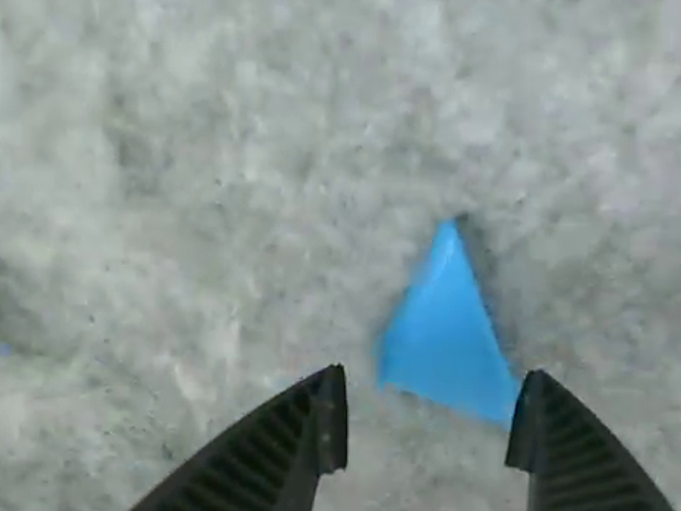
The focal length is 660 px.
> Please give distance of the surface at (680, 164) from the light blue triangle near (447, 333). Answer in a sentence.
It comes to 5.2 cm.
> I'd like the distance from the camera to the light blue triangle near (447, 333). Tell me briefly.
About 12.6 cm from the camera.
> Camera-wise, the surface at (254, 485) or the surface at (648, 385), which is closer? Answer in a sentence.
The closer one is the surface at (254, 485).
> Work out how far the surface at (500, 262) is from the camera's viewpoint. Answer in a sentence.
I'd estimate 12.6 cm.
